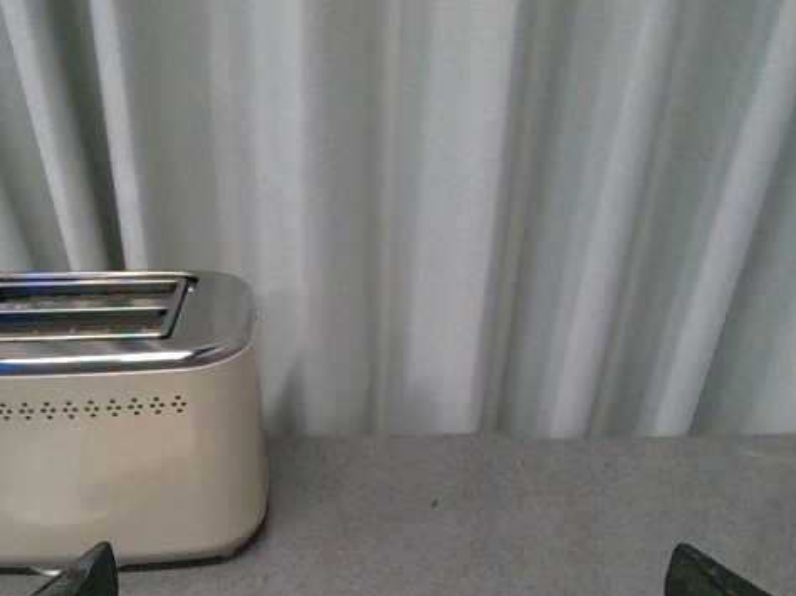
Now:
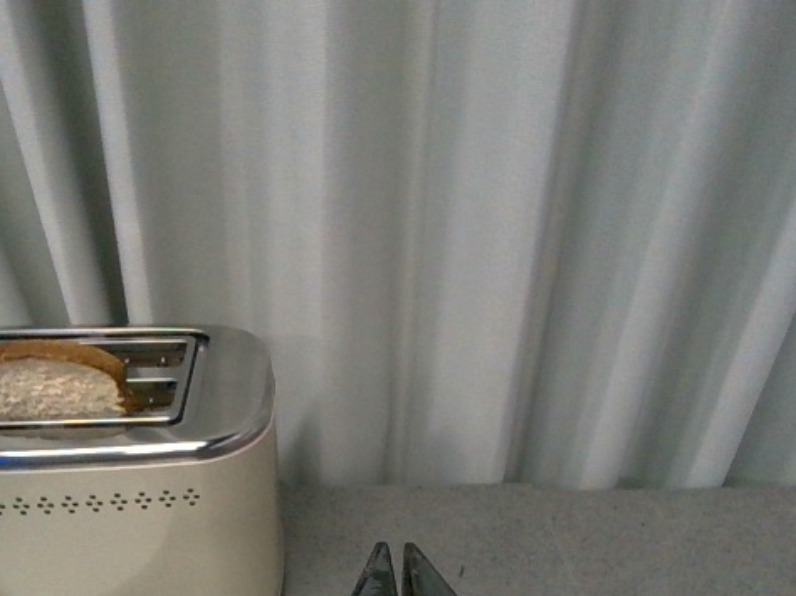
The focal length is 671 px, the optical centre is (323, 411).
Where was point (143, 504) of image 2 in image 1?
[135, 410]
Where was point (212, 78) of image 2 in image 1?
[203, 48]
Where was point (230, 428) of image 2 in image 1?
[214, 342]
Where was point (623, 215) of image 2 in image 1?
[580, 173]
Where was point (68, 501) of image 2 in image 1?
[68, 406]
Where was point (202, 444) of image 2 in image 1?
[188, 353]
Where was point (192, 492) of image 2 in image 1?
[179, 399]
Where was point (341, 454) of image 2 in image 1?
[325, 405]
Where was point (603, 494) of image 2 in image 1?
[571, 441]
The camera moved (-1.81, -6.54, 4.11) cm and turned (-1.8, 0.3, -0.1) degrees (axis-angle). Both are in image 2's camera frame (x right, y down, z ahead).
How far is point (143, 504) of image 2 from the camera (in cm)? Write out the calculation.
Match in image 1: (135, 410)
Lens distortion: small
Corrected for the turn = (135, 410) rotated by (1.8, -0.3, 0.1) degrees = (131, 389)
Shift in y = 389 − 504 = -115 px
Pixels from centre = 389 − 411 = -22 px
Depth = (focal length × move down − pixels from centre × move ahead) ÷ shift = (671 × (-6.54) − (-22) × 4.11) ÷ (-115) = (-4388.34 − (-90.42)) ÷ (-115) = -4297.92 ÷ (-115) = 37.4 cm
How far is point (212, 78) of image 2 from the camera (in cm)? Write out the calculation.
Match in image 1: (203, 48)
Lens distortion: small
Corrected for the turn = (203, 48) rotated by (1.8, -0.3, 0.1) degrees = (198, 20)
Shift in y = 20 − 78 = -58 px
Pixels from centre = 20 − 411 = -391 px
Depth = (focal length × move down − pixels from centre × move ahead) ÷ shift = (671 × (-6.54) − (-391) × 4.11) ÷ (-58) = (-4388.34 − (-1607.01)) ÷ (-58) = -2781.33 ÷ (-58) = 48.0 cm
